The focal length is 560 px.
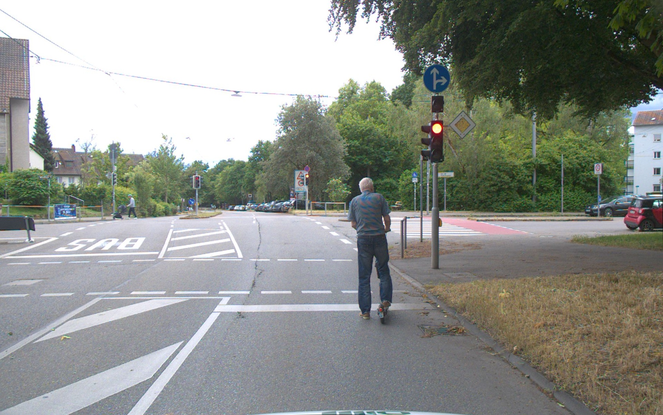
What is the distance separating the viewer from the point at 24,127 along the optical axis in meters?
44.4

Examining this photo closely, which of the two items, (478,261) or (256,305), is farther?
(478,261)

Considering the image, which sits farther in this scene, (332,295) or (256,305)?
(332,295)

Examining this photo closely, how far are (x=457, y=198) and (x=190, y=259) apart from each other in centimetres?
3269

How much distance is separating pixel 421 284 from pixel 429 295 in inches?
42.6

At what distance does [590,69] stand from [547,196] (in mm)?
28395

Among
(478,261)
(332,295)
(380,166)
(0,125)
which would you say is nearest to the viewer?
(332,295)

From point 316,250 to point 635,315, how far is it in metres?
11.4

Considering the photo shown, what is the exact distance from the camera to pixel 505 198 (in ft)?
140

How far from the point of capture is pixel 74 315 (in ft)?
24.0

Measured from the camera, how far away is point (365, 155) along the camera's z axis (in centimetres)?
6087

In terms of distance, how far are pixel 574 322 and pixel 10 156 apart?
156 feet

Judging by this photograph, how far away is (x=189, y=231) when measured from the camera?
77.3 ft

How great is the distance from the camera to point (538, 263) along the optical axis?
12508 millimetres

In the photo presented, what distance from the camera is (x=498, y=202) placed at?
4257 centimetres

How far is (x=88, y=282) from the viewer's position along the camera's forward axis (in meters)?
10.3

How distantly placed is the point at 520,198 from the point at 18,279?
37799 millimetres

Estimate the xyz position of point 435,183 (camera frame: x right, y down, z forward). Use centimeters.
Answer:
(770, -152, 4366)

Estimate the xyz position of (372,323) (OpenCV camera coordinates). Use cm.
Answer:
(47, 148, 727)

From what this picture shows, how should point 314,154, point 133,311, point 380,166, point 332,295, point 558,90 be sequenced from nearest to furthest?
point 133,311, point 332,295, point 558,90, point 314,154, point 380,166

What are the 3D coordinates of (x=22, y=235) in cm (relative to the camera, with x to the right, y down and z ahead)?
(-1243, 118, 2205)

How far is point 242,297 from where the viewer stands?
8857 millimetres
